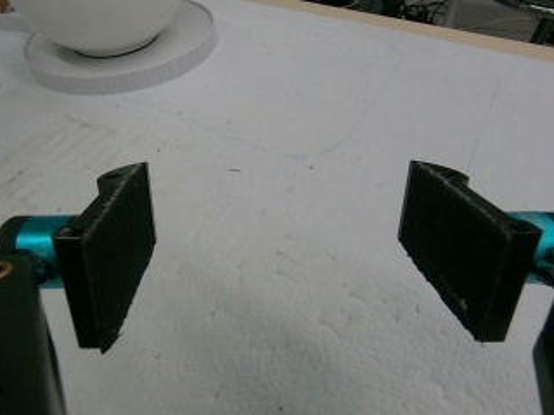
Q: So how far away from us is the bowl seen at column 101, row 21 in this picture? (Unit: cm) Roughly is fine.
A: 25 cm
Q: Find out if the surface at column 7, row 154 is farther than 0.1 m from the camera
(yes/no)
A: yes
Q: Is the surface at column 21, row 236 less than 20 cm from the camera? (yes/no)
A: yes
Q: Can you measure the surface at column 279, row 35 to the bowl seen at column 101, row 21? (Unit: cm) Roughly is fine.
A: 16 cm
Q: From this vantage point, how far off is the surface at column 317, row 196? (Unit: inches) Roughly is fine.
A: 8 in
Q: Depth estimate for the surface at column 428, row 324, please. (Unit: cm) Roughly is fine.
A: 16 cm
